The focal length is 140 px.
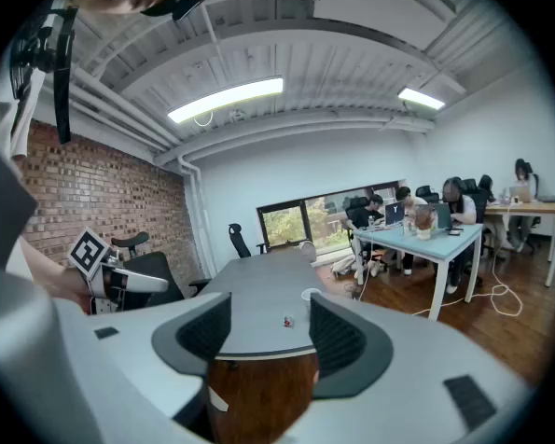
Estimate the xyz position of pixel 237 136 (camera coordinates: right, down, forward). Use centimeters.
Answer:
(-57.5, -124.9, 182.8)

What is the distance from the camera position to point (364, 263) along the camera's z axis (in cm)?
181.3

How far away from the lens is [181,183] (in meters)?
2.411

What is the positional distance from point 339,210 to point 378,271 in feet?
4.691

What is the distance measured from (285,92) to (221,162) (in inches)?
65.57

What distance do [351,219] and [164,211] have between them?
9.781 ft

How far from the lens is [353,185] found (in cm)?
267.7

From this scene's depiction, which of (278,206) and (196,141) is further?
(278,206)

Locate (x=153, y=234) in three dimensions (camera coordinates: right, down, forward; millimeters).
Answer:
(-1683, 169, 1526)

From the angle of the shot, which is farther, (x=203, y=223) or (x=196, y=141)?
(x=203, y=223)

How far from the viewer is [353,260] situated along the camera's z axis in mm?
2066

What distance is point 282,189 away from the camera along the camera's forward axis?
2.580 metres

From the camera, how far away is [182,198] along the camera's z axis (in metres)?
2.372

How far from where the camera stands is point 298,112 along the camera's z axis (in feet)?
7.280

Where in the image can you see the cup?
[309, 293]

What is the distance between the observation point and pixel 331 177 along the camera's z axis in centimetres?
262.9

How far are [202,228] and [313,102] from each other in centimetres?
302.9
